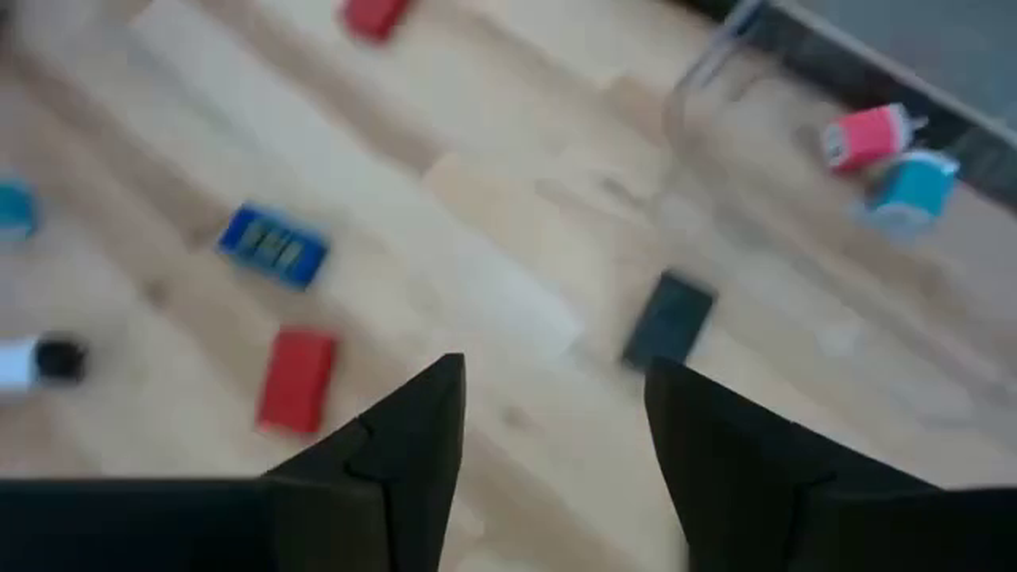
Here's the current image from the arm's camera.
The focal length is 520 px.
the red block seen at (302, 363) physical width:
0.04m.
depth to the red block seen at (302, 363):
0.31m.
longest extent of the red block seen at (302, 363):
0.06m.
